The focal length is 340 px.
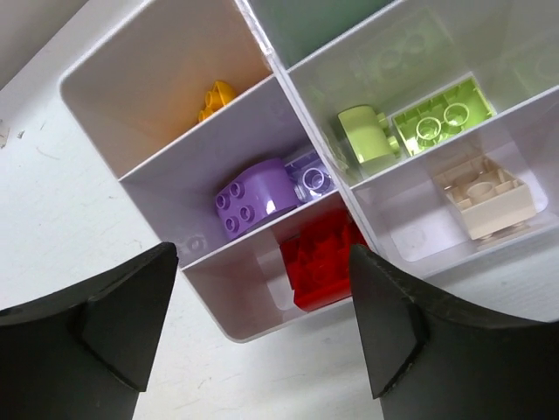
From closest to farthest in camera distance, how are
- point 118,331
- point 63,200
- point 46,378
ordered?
point 46,378 → point 118,331 → point 63,200

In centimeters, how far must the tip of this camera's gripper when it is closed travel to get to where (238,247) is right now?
3.2

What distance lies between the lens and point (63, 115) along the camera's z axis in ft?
1.171

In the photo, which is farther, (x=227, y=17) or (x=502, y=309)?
(x=502, y=309)

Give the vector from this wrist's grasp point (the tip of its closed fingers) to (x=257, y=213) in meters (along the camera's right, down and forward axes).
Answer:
(-0.004, -0.017, 0.054)

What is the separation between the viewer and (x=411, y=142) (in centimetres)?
20.1

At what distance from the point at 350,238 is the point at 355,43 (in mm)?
94

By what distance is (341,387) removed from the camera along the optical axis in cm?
23.3

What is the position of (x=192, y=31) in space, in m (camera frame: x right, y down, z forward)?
(-0.037, -0.084, 0.158)

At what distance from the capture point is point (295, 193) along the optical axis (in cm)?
20.6

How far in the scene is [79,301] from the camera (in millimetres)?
83

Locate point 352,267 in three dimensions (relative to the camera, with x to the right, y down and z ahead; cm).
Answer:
(3.3, 2.2, 14.1)

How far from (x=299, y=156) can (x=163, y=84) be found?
8.8 cm

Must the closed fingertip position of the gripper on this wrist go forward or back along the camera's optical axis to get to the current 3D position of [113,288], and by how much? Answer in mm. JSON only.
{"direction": "back", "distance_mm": 55}

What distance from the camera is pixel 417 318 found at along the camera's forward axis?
0.077 metres

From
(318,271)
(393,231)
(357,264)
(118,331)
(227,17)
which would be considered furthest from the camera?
(393,231)

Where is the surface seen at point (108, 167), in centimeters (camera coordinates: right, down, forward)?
(-8.1, -2.2, 16.8)

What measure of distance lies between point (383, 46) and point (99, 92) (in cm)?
13.5

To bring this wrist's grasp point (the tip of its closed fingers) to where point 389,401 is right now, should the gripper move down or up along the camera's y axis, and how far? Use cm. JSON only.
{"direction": "down", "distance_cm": 3.7}

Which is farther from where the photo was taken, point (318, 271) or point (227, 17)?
point (318, 271)

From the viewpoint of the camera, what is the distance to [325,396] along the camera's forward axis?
237 mm

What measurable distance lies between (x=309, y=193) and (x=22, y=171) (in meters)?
0.346

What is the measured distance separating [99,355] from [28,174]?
0.372 m

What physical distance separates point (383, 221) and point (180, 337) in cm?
19.0

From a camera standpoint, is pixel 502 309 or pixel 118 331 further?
pixel 502 309

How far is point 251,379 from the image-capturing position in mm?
259

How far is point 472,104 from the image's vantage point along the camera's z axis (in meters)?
0.190
